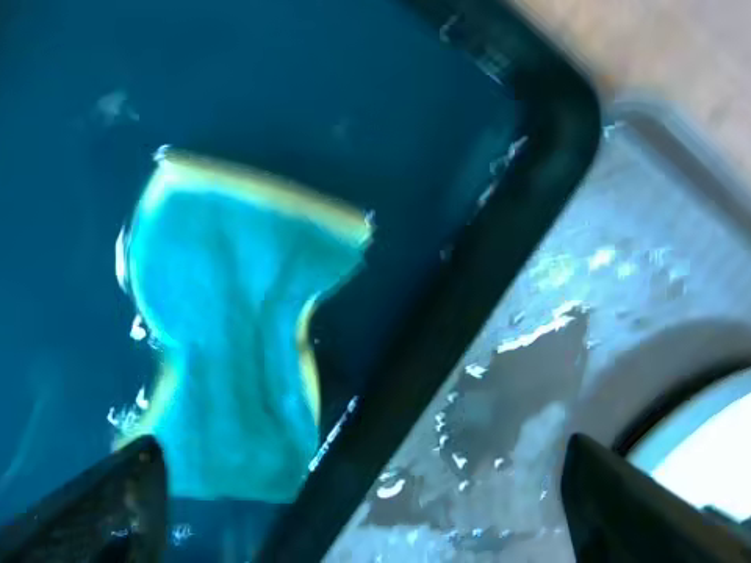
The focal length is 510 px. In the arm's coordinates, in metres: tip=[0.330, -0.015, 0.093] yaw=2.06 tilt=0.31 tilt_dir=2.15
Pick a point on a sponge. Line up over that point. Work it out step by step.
Sponge: pixel (232, 360)
Where the gripper would land: (290, 296)
Offset right in the picture ≈ -0.019 m
Offset up in the picture ≈ -0.021 m
Picture right, in the arm's axes = (cos(yaw), sin(yaw)) = (cos(2.06), sin(2.06)) = (-0.470, 0.883)
Picture up, in the arm's axes = (-sin(yaw), cos(yaw)) = (-0.883, -0.470)
Move = offset right × picture right + offset up × picture up = -0.019 × (-0.470, 0.883) + (-0.021) × (-0.883, -0.470) = (0.027, -0.007) m
New position = tip + move = (0.330, -0.015) + (0.027, -0.007) = (0.357, -0.022) m
Distance to move = √(0.027² + (-0.007)²) = 0.028 m
Lined up to begin with (within 0.02 m)? 0.028 ≥ 0.02, so no
